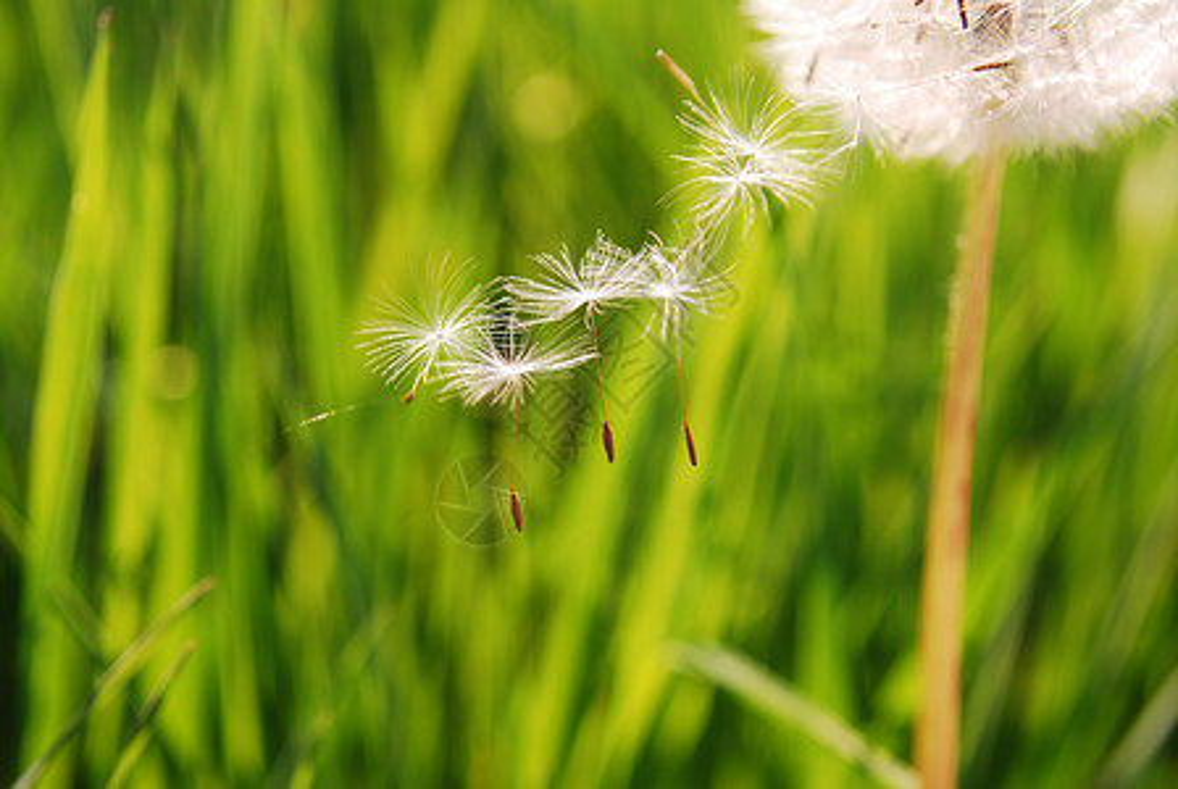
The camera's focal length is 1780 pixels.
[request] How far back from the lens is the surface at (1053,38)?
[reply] Approximately 0.145 m.
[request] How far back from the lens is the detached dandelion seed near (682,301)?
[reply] Approximately 0.138 m.
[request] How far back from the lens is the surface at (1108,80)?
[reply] Approximately 0.150 m.
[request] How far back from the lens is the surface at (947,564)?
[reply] Approximately 0.150 m.
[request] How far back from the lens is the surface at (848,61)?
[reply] Approximately 0.154 m.
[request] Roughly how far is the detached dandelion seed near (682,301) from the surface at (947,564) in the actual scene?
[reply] Approximately 0.034 m.
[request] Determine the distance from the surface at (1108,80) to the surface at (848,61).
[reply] ~0.022 m
